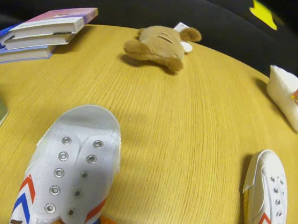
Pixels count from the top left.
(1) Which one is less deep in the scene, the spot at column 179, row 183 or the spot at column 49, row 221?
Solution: The spot at column 49, row 221
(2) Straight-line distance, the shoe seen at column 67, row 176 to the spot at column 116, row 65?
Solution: 10.9 in
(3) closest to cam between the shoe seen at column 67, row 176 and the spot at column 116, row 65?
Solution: The shoe seen at column 67, row 176
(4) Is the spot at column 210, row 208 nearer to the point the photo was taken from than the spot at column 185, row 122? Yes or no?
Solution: Yes
